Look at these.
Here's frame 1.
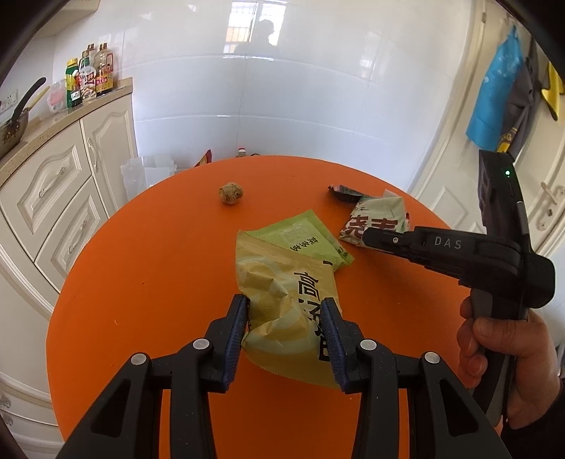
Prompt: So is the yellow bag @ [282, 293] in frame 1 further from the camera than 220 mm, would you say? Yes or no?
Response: no

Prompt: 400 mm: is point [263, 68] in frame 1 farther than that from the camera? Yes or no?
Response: yes

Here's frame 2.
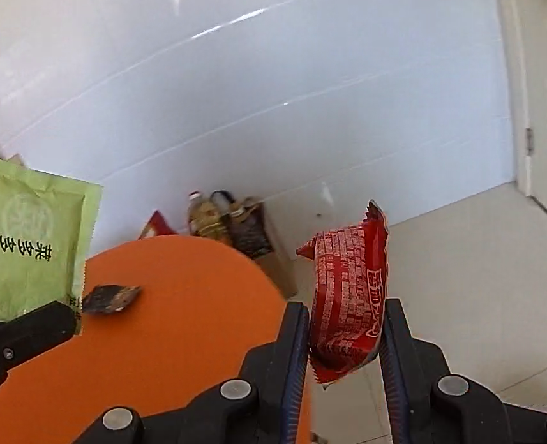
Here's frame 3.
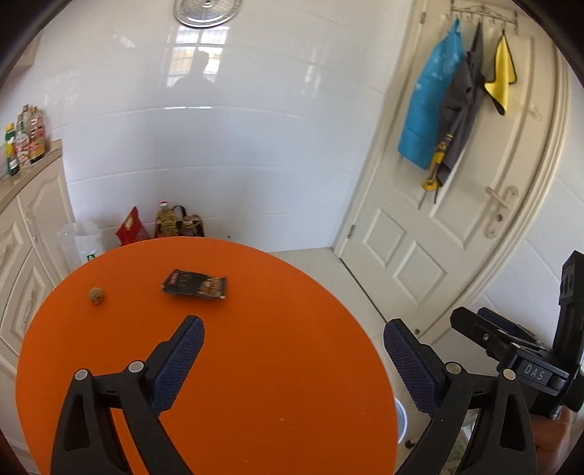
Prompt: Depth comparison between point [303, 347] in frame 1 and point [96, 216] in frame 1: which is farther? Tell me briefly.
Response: Point [96, 216] in frame 1 sits farther back.

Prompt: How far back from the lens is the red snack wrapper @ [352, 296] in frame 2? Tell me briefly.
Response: Roughly 109 mm.

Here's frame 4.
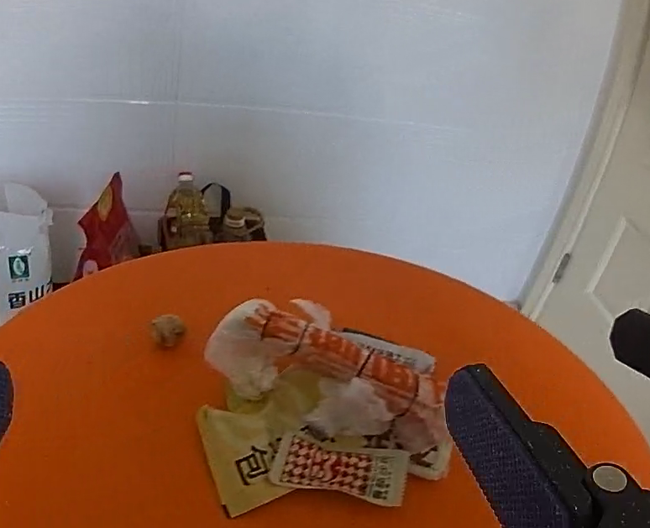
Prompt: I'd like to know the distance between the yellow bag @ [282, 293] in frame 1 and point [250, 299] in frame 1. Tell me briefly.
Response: Estimated: 17 mm.

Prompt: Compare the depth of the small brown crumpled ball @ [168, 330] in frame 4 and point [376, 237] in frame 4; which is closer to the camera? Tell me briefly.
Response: The small brown crumpled ball @ [168, 330] in frame 4, by the look of it.

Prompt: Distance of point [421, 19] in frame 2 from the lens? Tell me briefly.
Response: Roughly 1039 mm from the viewpoint.

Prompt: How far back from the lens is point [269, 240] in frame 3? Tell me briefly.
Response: Somewhere near 1389 mm.

